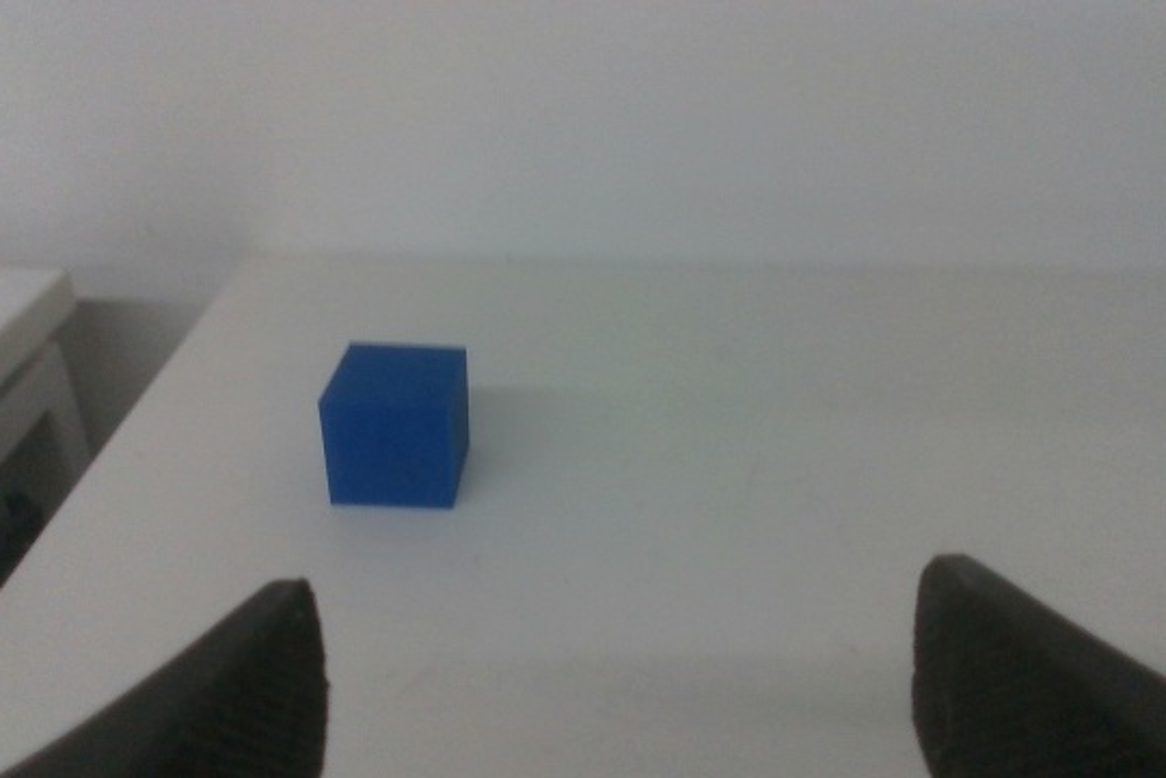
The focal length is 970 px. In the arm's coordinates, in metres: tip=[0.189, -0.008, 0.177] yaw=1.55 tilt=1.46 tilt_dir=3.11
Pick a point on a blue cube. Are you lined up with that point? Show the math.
Blue cube: pixel (396, 424)
Going straight down, the gripper lands: below the image
Offset right in the image ≈ -0.079 m
Offset up in the image ≈ 0.247 m
Image right, in the arm's axes = (cos(yaw), sin(yaw)) = (cos(1.55), sin(1.55)) = (0.021, 1.000)
Image up, in the arm's axes = (-sin(yaw), cos(yaw)) = (-1.000, 0.021)
Move = offset right × image right + offset up × image up = -0.079 × (0.021, 1.000) + 0.247 × (-1.000, 0.021) = (-0.249, -0.074) m
New position = tip + move = (0.189, -0.008) + (-0.249, -0.074) = (-0.060, -0.082) m
Distance to move = √((-0.249)² + (-0.074)²) = 0.260 m
Lined up (within 0.02 m)? 0.260 ≥ 0.02, so no
